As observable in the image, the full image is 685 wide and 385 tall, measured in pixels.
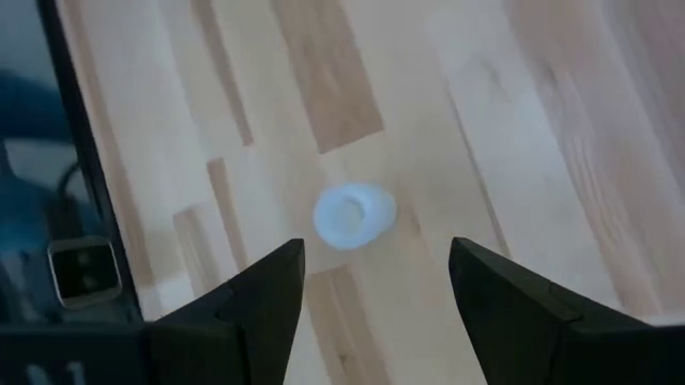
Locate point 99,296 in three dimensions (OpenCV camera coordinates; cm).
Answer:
(-18.2, 7.4, 25.0)

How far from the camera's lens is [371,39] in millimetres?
222

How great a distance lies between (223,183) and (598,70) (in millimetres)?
245

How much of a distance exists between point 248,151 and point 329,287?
0.111 metres

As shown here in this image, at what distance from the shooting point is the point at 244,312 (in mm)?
62

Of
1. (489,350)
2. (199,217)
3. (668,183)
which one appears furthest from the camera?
(199,217)

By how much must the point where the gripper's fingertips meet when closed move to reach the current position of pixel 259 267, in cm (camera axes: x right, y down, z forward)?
(-3.2, -0.1, -2.7)

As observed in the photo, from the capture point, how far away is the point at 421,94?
21.3 centimetres

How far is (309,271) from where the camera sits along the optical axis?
0.773ft

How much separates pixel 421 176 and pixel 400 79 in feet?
0.205

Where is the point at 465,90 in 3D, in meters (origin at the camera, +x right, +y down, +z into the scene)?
(0.070, -0.062, 0.206)

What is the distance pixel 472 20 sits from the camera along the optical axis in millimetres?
204

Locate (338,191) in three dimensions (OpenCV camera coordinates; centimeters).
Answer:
(-0.4, -0.2, 16.6)

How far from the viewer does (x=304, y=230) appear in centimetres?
23.6

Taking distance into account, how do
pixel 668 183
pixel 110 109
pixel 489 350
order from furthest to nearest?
1. pixel 110 109
2. pixel 668 183
3. pixel 489 350

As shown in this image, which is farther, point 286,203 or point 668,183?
point 286,203

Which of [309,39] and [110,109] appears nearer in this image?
[309,39]

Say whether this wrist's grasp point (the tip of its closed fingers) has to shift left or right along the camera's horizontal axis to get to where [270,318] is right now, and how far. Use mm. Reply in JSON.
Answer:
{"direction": "left", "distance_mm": 27}

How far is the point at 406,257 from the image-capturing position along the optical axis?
0.217 metres

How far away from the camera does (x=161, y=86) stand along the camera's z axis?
270 mm

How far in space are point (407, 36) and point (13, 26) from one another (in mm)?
364

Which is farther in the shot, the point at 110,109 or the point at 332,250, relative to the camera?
the point at 110,109

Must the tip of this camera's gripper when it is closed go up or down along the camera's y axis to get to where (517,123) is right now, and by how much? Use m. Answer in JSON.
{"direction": "up", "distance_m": 0.060}

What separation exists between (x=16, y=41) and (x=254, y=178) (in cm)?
27.8

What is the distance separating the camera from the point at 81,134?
0.962ft

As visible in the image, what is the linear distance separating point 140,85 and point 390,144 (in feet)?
0.687

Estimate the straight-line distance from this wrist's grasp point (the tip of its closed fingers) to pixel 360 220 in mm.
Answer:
52
